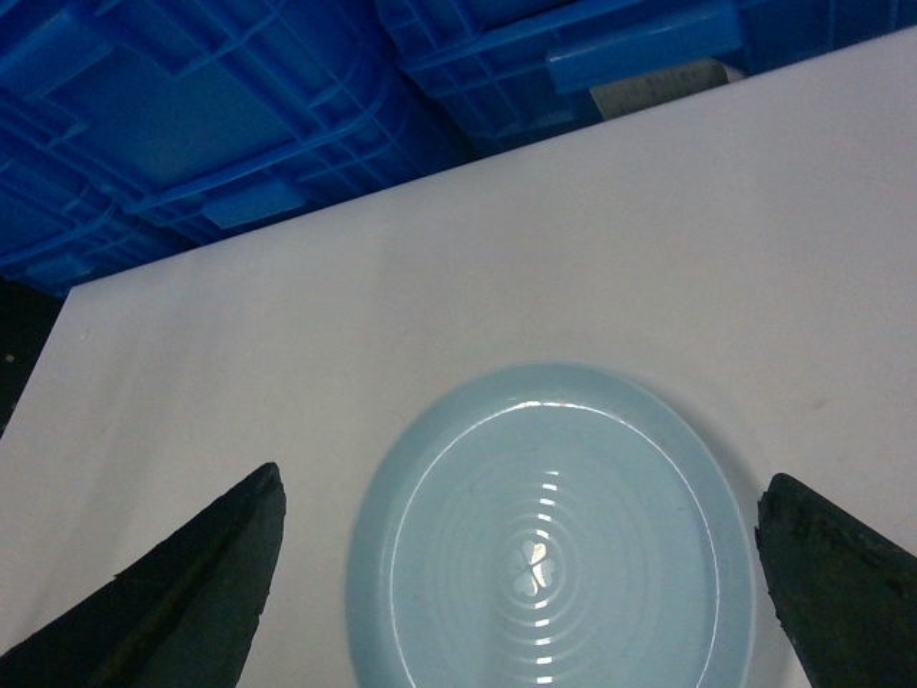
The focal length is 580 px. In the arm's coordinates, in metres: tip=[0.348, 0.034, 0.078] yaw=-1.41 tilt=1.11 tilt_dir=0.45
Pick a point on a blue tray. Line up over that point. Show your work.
Blue tray: at (552, 538)
Where the gripper would land: (694, 588)
Gap right in the picture ≈ -0.057 m
Gap up in the picture ≈ 0.023 m
Picture right, in the arm's axes = (cos(yaw), sin(yaw)) = (cos(-1.41), sin(-1.41)) = (0.160, -0.987)
Picture up, in the arm's axes = (-sin(yaw), cos(yaw)) = (0.987, 0.160)
Move = gap right × picture right + gap up × picture up = -0.057 × (0.160, -0.987) + 0.023 × (0.987, 0.160) = (0.014, 0.060) m
New position = tip + move = (0.348, 0.034) + (0.014, 0.060) = (0.362, 0.094) m
Distance to move = √(0.014² + 0.060²) = 0.062 m
Lined up before moving (within 0.02 m)? 0.062 ≥ 0.02, so no
